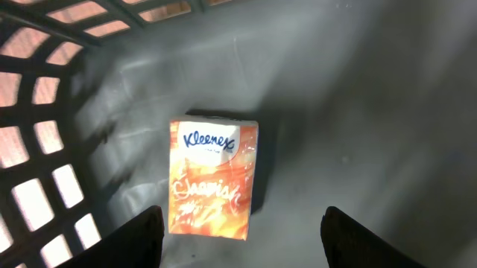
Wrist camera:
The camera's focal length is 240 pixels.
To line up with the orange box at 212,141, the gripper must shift left.
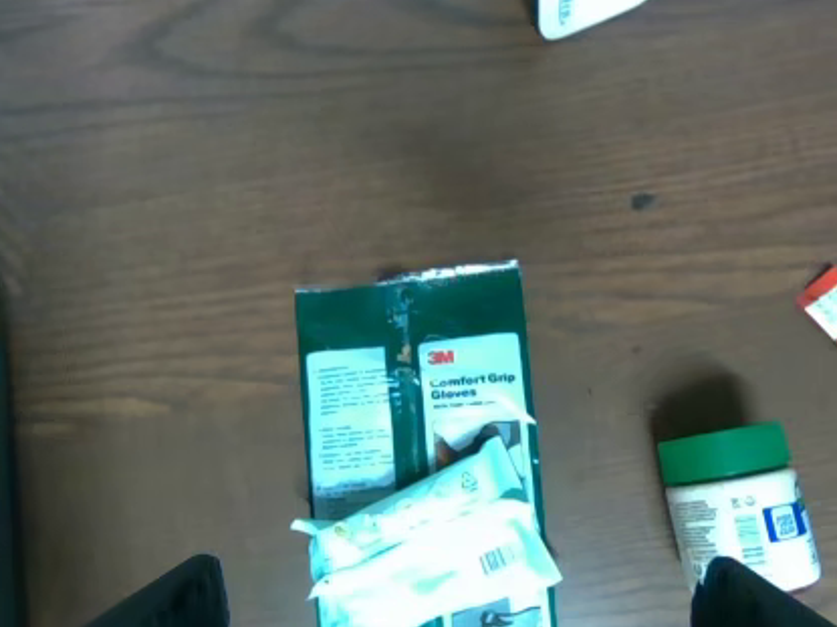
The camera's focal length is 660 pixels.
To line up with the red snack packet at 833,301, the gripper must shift right.
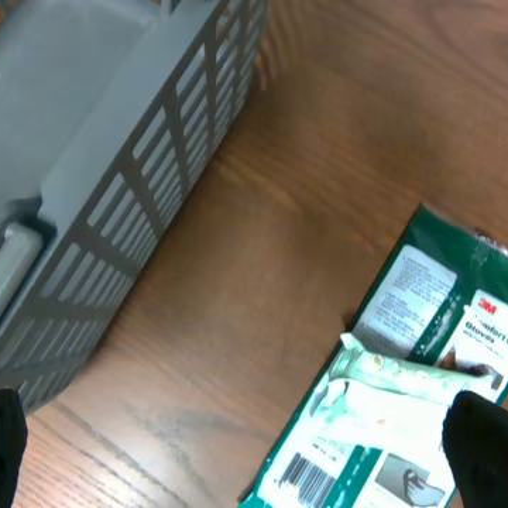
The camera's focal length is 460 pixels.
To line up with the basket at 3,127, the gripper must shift left.
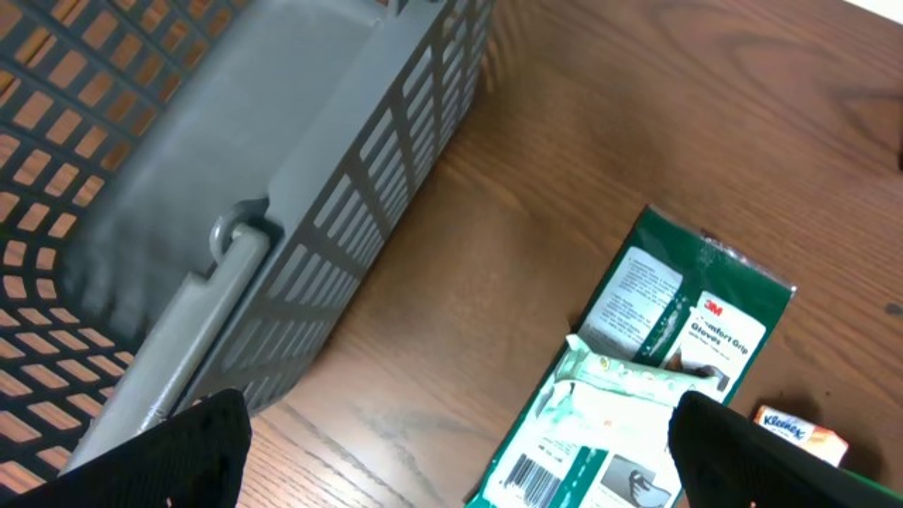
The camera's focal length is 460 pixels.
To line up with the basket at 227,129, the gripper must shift left.
